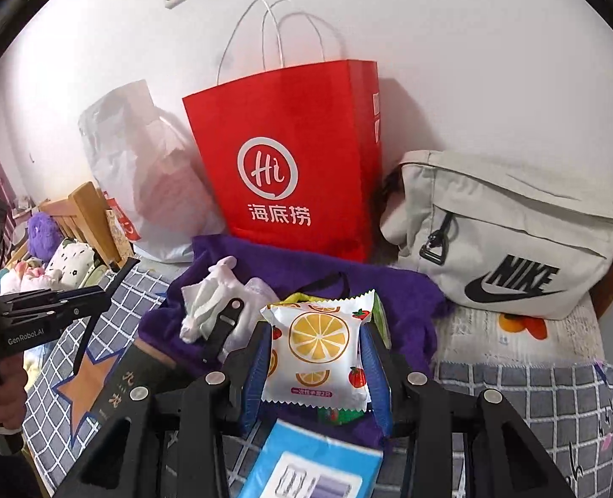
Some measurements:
Query: Need the farther of the dark green box @ (138, 375) and the blue tissue pack @ (307, 478) from the camera.
Result: dark green box
Query: Give me the depth of the grey Nike bag @ (506, 237). Measure in mm. Digits only.
Result: 216
Query: Along the viewing direction, how far away is the white cloth @ (207, 302)? Measure in mm. Digits only.
Result: 304
Query: Do you think the surface at (423, 136) or the surface at (345, 419) is closer to the camera?
Result: surface at (345, 419)
Query: quick check: the surface at (336, 261) or the surface at (338, 324) closer to cam?
Result: surface at (338, 324)
Query: Does the surface at (317, 225) lie farther from the camera than the surface at (385, 463)?
Result: yes
Query: Let me know the depth of the surface at (154, 337). Measure in mm. Digits only.
Result: 293
Query: How far is the surface at (338, 324) from the dark green box @ (138, 375)? Measure in mm. Digits only.
Result: 236
